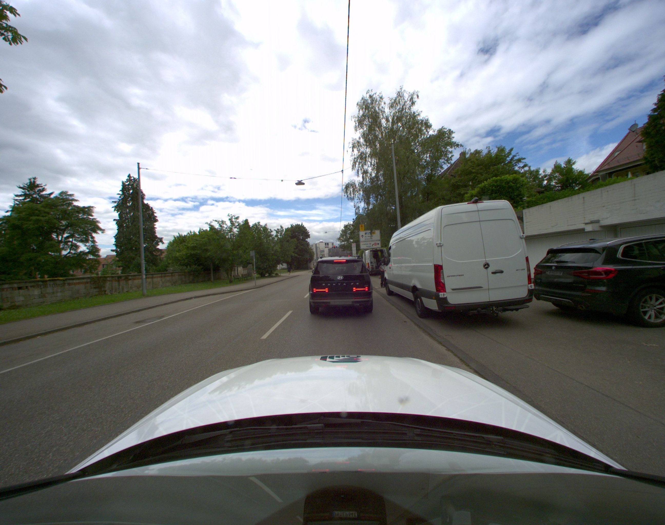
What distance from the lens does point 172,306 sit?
38.9 ft

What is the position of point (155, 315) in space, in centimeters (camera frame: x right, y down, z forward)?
(-681, 203, 934)

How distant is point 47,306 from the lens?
12.3 metres

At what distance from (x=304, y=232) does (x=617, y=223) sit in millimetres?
56069

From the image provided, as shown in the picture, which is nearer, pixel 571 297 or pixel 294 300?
pixel 571 297

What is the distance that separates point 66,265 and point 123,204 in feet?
43.8

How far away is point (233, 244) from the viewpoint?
23.3m

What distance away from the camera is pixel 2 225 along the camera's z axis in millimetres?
32802

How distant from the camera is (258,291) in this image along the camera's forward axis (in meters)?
16.7

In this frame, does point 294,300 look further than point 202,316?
Yes

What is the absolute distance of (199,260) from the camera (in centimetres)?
2689

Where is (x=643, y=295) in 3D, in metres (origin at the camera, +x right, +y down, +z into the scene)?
(5.48, 0.61, 4.46)

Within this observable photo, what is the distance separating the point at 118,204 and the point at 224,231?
35.7 m

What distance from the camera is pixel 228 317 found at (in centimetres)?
761

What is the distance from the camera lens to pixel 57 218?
3983cm

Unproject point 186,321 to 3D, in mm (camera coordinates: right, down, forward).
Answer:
(-4695, 1843, 7729)

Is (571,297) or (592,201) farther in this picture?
(592,201)

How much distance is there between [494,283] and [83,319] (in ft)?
42.7

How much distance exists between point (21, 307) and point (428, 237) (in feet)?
60.1

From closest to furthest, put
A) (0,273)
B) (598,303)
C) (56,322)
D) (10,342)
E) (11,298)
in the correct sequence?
(598,303), (10,342), (56,322), (11,298), (0,273)

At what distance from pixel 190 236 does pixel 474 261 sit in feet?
110

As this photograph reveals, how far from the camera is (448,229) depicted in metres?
5.18

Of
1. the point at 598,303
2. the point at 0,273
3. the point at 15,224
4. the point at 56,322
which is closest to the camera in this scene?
the point at 598,303
